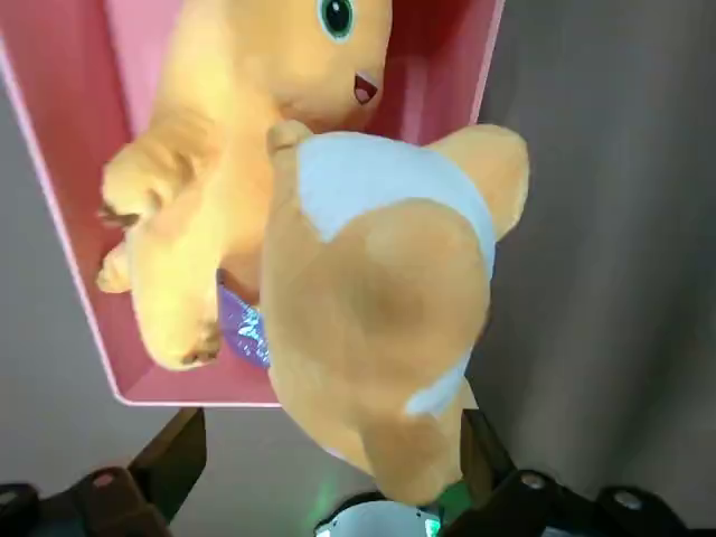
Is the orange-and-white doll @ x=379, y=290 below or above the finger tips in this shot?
above
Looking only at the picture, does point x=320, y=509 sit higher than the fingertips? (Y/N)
N
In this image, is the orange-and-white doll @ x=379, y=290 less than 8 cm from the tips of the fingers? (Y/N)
Y
